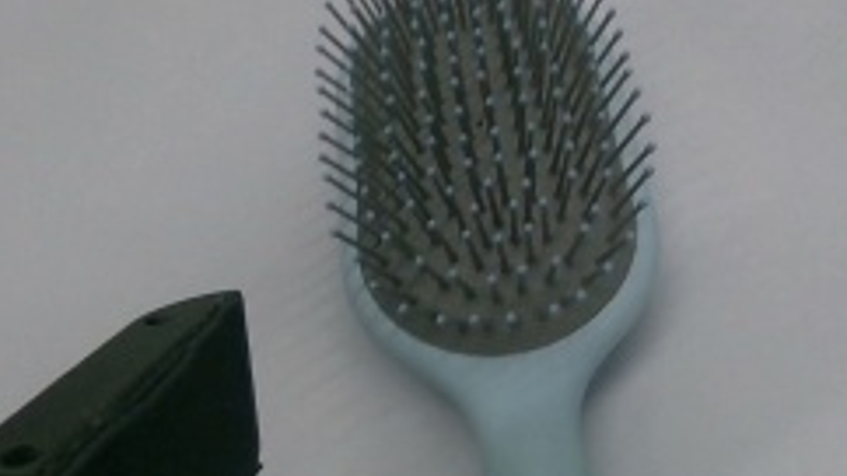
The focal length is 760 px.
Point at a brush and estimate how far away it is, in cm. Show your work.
Position in the image: (484, 159)
Edge pixels: (358, 313), (645, 300)
Size in pixels = sqrt((645 - 358)^2 + (313 - 300)^2) = 287 px
Actual size ≈ 6.1 cm
Depth = focal length * actual size / size in pixels = 760 * 6.1 / 287 = 16.2 cm
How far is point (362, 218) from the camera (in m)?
0.166
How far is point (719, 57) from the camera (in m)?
0.207
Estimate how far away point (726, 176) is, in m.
0.191
